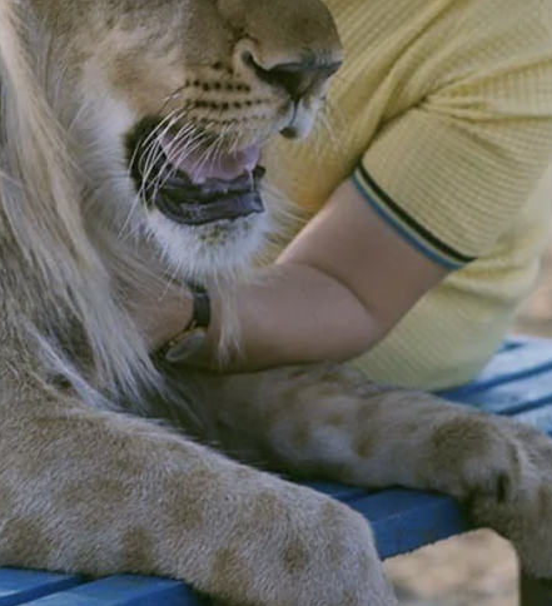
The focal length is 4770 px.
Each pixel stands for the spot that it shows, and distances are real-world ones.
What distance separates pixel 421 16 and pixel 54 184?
1424 mm

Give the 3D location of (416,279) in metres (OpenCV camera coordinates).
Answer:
(0.22, -0.04, 7.40)

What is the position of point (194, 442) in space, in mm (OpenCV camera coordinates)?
(-105, 180, 6160)

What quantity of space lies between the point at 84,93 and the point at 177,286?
2.17 ft

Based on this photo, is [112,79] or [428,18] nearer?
[112,79]

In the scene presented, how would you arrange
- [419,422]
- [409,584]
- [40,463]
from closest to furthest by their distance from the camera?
[40,463] → [419,422] → [409,584]

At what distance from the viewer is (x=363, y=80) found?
25.0 feet

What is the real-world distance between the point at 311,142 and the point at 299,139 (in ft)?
4.82

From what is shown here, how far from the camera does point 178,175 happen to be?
626 cm

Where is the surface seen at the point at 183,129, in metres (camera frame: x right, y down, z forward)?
(-0.12, -0.22, 6.04)

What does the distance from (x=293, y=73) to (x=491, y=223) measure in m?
1.59

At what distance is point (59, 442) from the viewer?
230 inches

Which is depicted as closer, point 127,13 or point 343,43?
point 127,13

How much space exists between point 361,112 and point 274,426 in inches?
29.6

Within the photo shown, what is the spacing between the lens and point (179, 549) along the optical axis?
568 centimetres

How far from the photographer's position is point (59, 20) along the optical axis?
6127mm

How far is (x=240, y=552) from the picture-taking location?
5.65m

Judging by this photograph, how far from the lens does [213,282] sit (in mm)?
6836

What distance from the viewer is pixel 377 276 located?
24.1 feet

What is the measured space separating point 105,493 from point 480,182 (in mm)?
1814

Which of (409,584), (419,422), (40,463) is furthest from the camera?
(409,584)

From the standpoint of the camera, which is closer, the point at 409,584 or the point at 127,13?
the point at 127,13

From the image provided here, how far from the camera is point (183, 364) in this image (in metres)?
7.01
